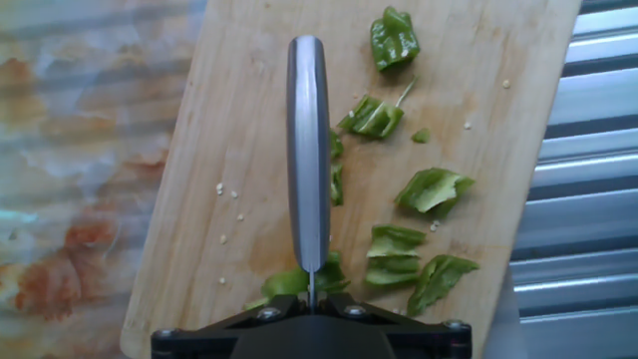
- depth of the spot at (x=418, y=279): 0.291 metres
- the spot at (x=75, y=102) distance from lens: 0.330 metres
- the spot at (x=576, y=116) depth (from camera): 0.303 metres
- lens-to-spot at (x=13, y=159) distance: 0.335 metres
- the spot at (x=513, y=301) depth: 0.307 metres
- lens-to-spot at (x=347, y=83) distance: 0.296 metres
